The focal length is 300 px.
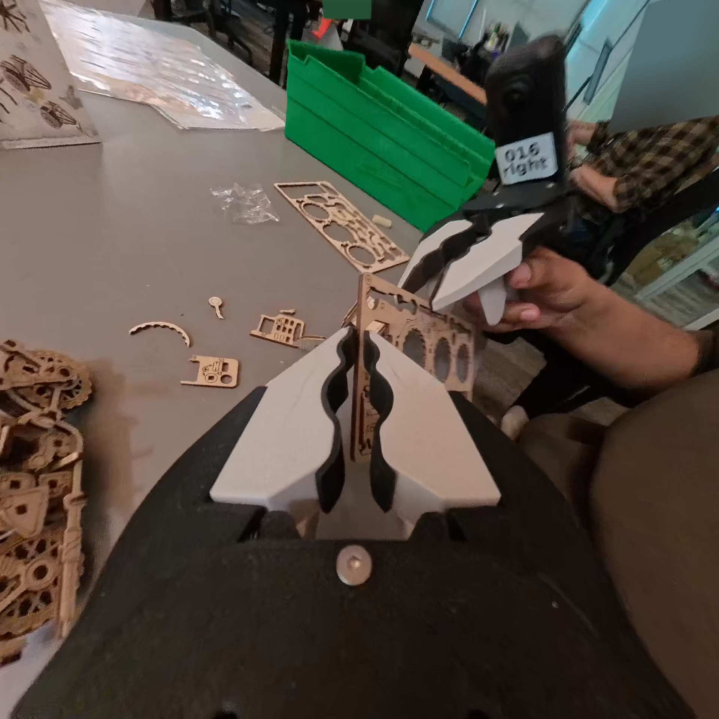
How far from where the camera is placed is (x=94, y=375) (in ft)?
0.568

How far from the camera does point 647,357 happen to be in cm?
29.8

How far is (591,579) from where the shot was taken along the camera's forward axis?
0.052m

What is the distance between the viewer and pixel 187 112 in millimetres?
383

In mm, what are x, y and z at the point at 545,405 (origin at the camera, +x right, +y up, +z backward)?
(267, -66, -434)

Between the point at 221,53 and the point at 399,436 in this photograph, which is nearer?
the point at 399,436

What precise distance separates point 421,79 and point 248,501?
6.354ft

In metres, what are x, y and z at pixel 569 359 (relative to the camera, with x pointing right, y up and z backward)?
(0.246, 0.000, -0.353)

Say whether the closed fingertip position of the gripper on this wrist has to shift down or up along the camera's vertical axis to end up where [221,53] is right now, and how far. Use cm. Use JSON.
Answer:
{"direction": "up", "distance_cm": 55.1}

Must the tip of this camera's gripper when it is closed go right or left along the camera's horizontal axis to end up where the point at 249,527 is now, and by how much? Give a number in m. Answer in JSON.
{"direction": "left", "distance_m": 0.022}

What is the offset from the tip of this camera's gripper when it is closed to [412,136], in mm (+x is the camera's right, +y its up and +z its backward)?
(64, 259, -217)

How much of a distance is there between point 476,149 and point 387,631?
25.18 inches

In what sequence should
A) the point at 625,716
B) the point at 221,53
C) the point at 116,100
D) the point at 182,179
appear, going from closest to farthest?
the point at 625,716, the point at 182,179, the point at 116,100, the point at 221,53

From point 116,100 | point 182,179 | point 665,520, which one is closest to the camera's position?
point 665,520

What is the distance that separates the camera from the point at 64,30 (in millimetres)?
387

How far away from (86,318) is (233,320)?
3.38 inches

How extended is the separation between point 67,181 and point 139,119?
0.153 meters

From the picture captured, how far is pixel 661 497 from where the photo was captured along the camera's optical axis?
18.6cm

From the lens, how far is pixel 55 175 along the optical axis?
24.7 cm

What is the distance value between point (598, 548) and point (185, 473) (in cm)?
24.3

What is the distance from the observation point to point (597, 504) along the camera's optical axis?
0.207 meters

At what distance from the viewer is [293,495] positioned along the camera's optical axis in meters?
0.066

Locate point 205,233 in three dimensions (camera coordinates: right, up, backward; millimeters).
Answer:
(-140, 114, -273)

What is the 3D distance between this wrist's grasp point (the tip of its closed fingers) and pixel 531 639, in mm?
125

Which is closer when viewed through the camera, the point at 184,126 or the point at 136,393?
the point at 136,393

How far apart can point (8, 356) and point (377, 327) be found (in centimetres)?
16.8

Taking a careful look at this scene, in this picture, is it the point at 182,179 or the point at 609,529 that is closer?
the point at 609,529
